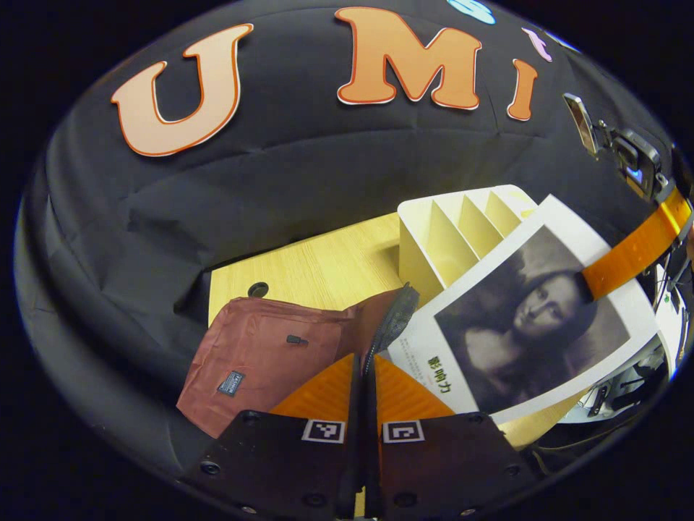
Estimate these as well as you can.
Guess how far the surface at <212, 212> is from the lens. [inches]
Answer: 17.9
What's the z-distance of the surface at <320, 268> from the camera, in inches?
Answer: 22.5
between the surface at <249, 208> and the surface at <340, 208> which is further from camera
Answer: surface at <340, 208>
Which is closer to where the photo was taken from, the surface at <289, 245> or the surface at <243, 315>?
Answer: surface at <243, 315>
